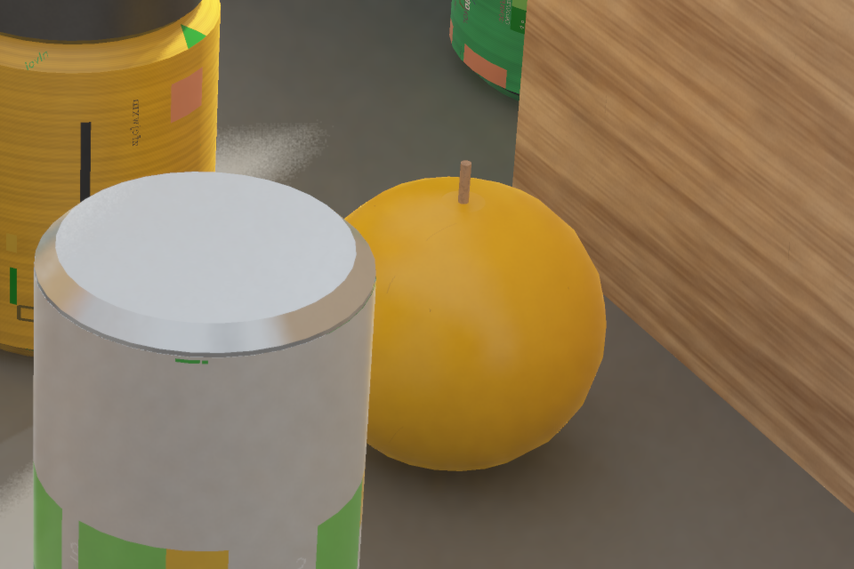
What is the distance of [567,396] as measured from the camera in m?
0.815

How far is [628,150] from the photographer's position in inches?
34.89

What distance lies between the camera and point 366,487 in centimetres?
83.0

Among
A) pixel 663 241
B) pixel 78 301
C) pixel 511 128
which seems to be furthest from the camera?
pixel 511 128

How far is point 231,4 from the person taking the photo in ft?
3.427

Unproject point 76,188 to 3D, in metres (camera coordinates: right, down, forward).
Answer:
(-0.083, -0.023, 0.839)

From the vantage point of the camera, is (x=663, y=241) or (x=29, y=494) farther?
(x=663, y=241)

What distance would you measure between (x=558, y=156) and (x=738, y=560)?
0.148 meters

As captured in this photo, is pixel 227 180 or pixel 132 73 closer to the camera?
pixel 227 180

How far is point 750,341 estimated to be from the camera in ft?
2.808

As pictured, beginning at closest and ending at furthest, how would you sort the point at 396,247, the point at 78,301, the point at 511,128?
1. the point at 78,301
2. the point at 396,247
3. the point at 511,128

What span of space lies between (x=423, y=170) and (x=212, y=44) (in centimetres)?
12.8

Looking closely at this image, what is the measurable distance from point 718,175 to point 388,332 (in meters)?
0.102

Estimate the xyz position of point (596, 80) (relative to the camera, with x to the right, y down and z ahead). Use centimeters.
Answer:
(4.3, -5.2, 89.2)

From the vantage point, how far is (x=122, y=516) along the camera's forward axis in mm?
677

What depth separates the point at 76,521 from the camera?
68.4 cm

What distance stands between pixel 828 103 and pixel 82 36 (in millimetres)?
173

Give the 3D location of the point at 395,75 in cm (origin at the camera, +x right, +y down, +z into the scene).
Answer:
(-0.9, -6.0, 101.1)

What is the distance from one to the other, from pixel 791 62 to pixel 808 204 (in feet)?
0.110

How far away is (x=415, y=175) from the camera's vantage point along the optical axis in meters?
0.961

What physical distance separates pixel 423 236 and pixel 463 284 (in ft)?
0.052

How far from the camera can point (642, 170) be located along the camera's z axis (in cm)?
88.2

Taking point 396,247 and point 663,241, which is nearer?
point 396,247
